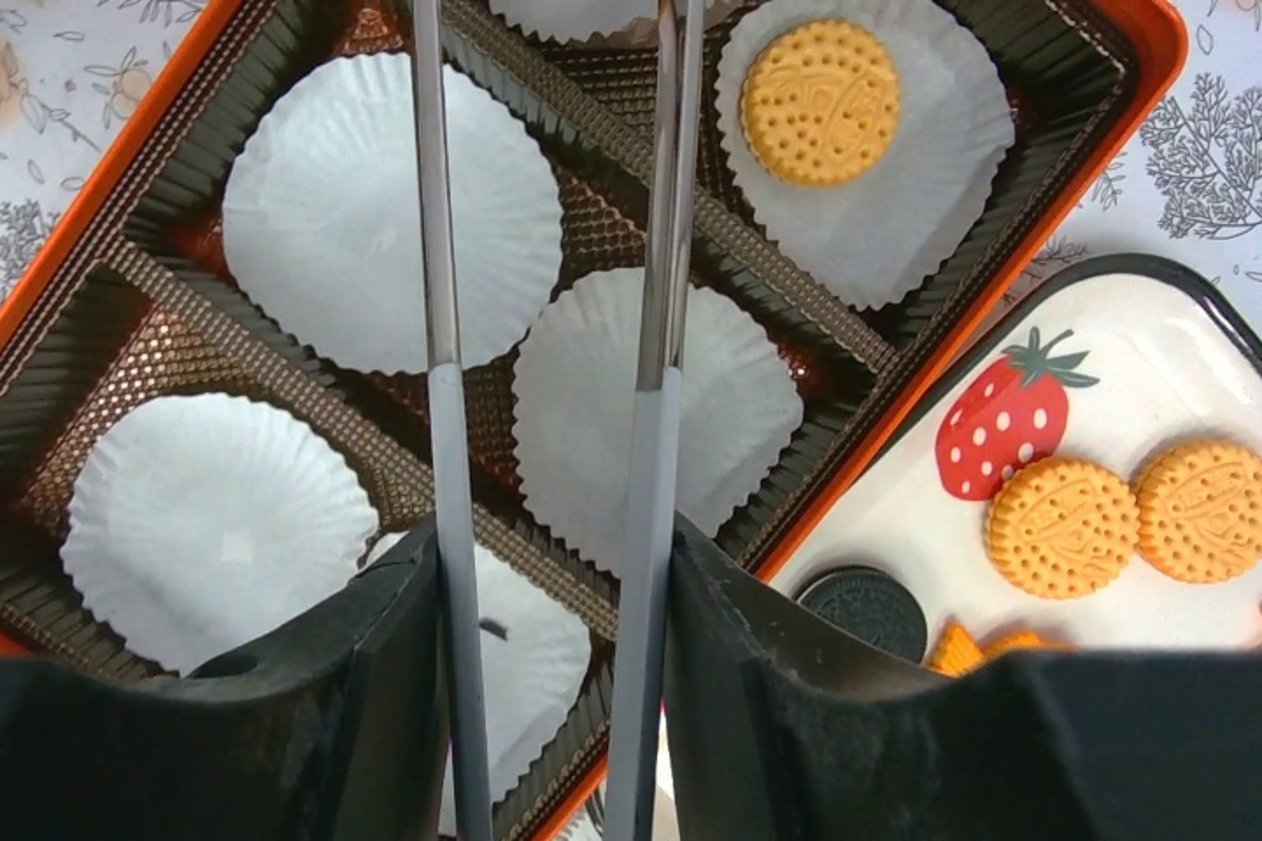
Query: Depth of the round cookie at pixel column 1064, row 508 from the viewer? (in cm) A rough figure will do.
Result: Depth: 25 cm.
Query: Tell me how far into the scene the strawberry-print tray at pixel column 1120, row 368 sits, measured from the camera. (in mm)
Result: Looks like 252 mm.
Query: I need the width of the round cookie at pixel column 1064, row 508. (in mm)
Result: It's about 49 mm across.
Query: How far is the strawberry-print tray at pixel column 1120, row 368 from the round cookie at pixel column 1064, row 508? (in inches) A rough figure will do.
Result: It's about 2 in.
